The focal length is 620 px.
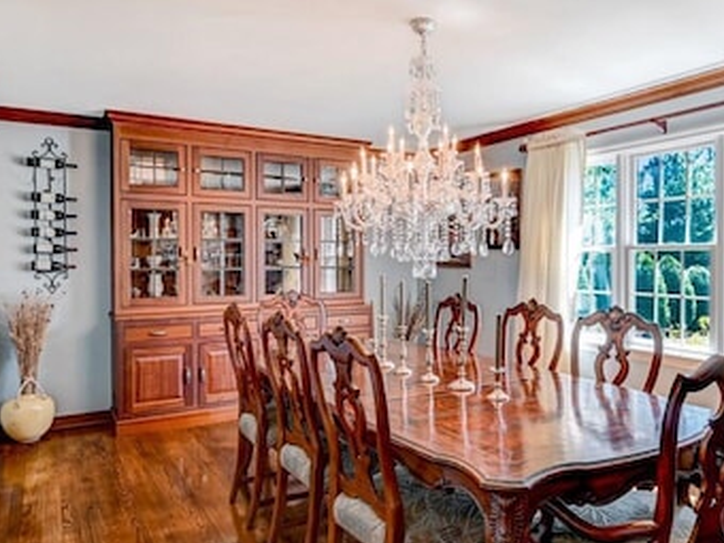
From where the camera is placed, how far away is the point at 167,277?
5.31 meters

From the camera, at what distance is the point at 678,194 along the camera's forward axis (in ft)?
13.0

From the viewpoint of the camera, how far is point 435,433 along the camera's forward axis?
212 centimetres

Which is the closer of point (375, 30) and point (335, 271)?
point (375, 30)

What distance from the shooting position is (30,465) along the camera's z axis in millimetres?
4410

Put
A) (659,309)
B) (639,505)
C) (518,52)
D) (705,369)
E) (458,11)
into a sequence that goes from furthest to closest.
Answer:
(659,309)
(518,52)
(458,11)
(639,505)
(705,369)

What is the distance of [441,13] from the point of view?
2.80m

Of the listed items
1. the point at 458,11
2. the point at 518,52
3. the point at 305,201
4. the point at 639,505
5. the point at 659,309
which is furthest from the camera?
the point at 305,201

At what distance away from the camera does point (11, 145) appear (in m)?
5.08

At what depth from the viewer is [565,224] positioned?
4598 mm

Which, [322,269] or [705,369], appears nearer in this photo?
[705,369]

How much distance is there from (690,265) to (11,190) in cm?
502

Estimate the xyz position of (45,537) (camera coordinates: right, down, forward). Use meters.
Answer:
(-1.51, 1.28, 3.26)

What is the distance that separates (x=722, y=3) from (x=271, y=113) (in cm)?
331

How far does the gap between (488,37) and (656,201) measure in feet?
6.15

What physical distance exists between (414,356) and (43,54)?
8.87ft

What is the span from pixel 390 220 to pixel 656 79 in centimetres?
197

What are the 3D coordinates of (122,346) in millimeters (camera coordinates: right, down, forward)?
(-1812, 563, 5040)

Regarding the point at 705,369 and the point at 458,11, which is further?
the point at 458,11

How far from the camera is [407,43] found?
3207 millimetres

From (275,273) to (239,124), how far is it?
134 cm

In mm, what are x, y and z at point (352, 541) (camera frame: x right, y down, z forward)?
(-29, 1311, 3102)

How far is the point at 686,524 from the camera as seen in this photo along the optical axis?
1986 mm
